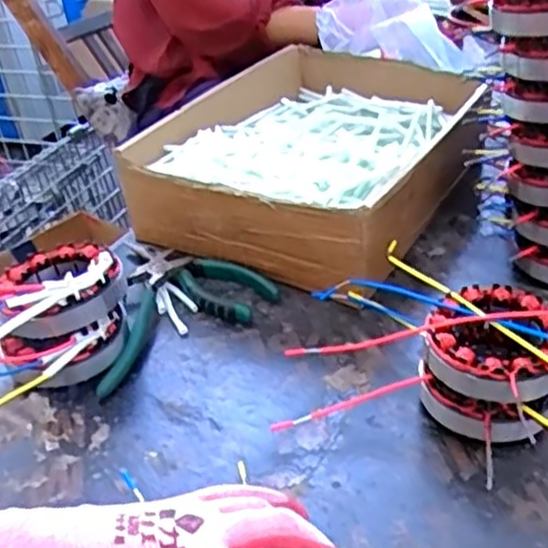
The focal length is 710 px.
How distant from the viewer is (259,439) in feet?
1.49

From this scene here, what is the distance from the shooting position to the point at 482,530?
0.39 metres

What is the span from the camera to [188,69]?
42.58 inches

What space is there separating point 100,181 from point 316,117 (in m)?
0.78

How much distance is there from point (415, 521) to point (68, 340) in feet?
0.82

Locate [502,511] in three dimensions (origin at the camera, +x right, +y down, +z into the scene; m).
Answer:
(0.129, 0.134, 0.396)

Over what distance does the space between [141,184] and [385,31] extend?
0.34m

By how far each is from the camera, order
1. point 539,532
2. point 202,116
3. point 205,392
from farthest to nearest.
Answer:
point 202,116 → point 205,392 → point 539,532

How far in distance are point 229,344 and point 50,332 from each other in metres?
0.13

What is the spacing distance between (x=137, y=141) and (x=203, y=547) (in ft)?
1.32

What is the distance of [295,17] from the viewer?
927 millimetres

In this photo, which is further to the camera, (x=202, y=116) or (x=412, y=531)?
(x=202, y=116)

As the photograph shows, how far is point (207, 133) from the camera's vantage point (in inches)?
26.10

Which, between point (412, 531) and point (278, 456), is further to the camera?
point (278, 456)

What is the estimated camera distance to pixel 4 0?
1.21 metres

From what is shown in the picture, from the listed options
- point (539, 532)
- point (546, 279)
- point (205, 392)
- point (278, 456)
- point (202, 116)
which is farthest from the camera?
point (202, 116)

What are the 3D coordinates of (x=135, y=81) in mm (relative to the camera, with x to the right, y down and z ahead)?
(-222, -308, 1139)

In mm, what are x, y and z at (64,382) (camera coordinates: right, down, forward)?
(-144, 74, 498)

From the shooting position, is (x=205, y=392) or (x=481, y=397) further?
(x=205, y=392)

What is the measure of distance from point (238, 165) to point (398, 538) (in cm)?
33.4

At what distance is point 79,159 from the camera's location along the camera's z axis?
1390 mm

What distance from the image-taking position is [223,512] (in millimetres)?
337

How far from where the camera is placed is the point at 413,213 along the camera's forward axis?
593 mm
